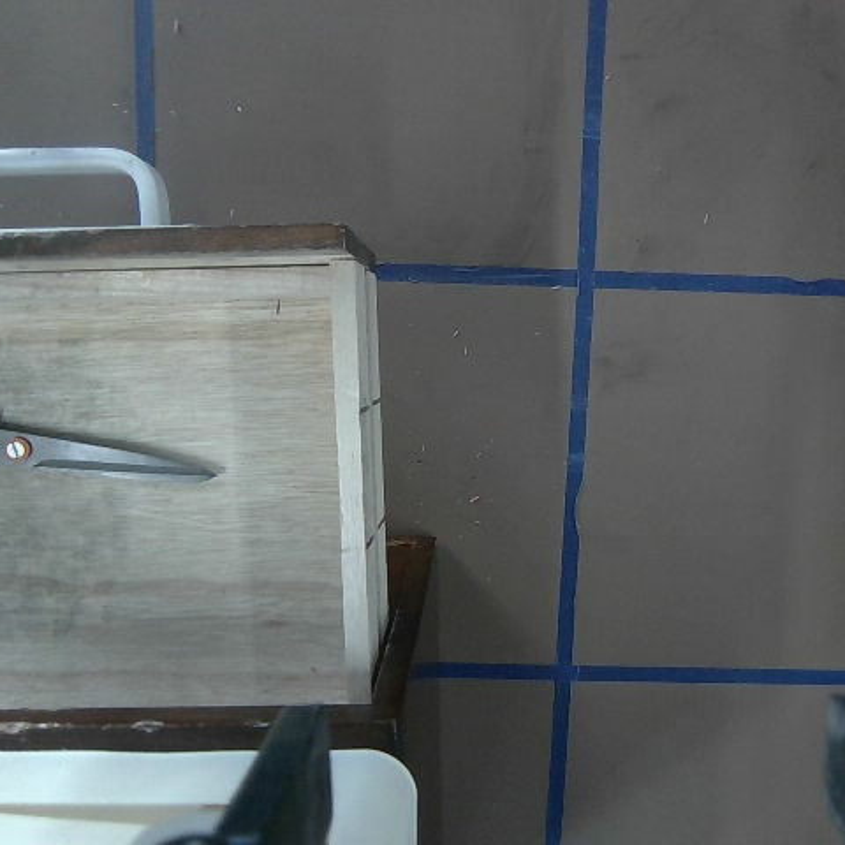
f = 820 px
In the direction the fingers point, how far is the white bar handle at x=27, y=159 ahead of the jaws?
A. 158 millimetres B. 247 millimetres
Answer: A
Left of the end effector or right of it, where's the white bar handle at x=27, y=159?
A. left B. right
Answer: A
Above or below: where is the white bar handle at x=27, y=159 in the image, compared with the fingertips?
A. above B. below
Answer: A
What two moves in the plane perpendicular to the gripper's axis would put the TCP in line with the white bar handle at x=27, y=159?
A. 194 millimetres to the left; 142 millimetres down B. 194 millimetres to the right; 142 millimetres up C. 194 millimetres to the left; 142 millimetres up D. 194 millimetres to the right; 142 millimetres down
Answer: C
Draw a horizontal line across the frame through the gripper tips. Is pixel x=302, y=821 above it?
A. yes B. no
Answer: B
